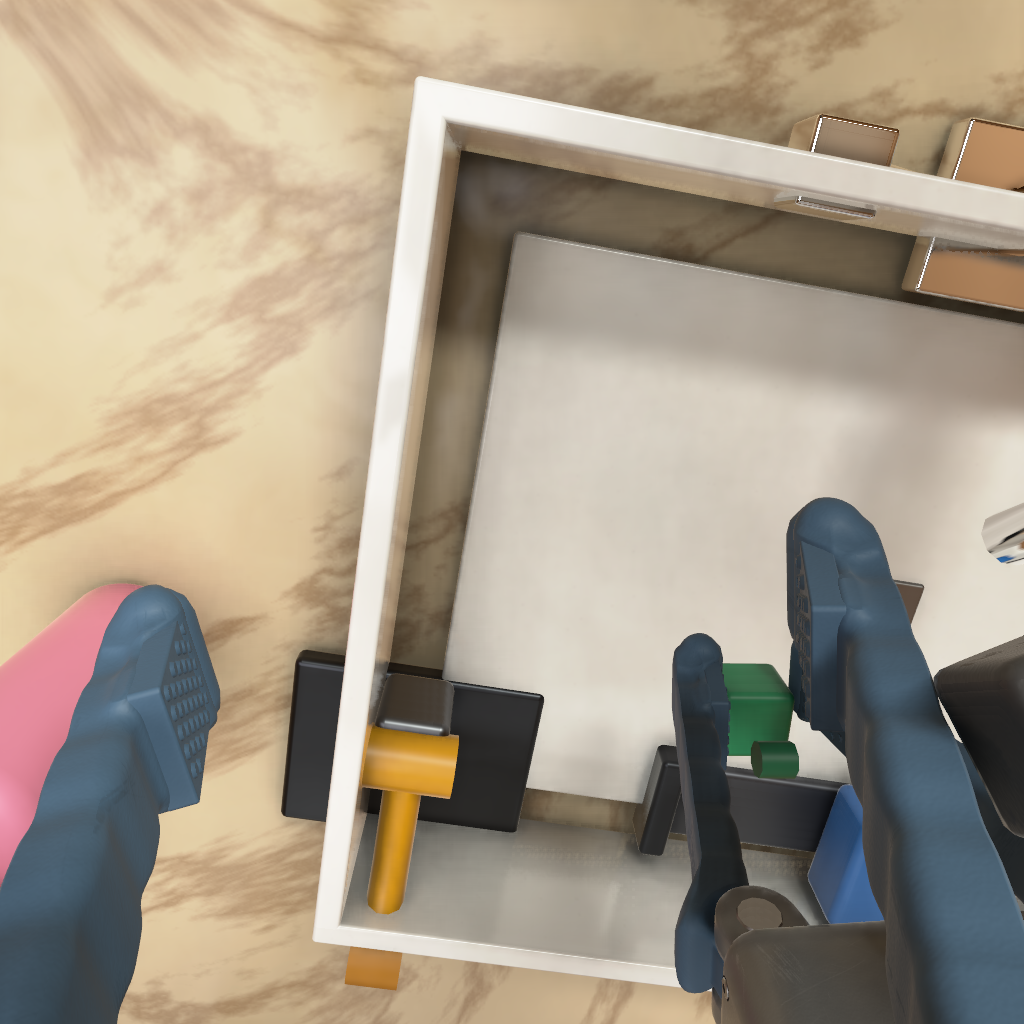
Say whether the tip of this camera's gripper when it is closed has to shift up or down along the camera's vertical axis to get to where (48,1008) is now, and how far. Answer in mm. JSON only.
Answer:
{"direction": "down", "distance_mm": 32}

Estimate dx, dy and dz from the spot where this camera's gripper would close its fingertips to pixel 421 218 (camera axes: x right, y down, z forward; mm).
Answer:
(-26, -118, 91)

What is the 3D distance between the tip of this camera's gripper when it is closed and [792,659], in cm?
15.0

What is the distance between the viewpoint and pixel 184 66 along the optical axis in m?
0.331

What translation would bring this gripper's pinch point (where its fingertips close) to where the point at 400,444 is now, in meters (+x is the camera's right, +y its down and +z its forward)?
(-0.036, -0.045, 0.116)

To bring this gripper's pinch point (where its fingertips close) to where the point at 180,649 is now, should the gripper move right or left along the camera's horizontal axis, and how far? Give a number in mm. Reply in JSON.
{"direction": "left", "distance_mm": 60}

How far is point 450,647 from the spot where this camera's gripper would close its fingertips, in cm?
23.7

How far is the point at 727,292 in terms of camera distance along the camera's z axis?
0.351 meters

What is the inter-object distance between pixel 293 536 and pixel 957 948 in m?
0.358

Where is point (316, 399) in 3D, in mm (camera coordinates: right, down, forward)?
(-92, -53, 377)

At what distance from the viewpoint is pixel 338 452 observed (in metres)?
0.385

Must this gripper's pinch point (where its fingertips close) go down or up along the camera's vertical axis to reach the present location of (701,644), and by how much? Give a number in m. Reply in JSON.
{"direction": "down", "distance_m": 0.025}

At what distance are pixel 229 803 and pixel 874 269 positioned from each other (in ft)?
1.412

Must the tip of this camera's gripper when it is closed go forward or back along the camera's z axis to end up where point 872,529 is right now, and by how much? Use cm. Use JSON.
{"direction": "back", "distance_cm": 2.1}

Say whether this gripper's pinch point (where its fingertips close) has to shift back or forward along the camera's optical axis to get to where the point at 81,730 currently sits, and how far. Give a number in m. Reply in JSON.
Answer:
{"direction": "back", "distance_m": 0.043}

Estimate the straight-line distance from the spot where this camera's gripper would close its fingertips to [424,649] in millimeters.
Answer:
253

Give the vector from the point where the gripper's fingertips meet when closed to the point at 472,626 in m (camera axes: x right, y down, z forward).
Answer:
(-0.016, 0.037, 0.227)

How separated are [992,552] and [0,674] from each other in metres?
0.394

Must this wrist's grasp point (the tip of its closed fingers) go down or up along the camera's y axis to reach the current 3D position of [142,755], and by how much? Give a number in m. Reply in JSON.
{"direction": "down", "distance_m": 0.021}

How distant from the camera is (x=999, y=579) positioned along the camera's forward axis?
396mm
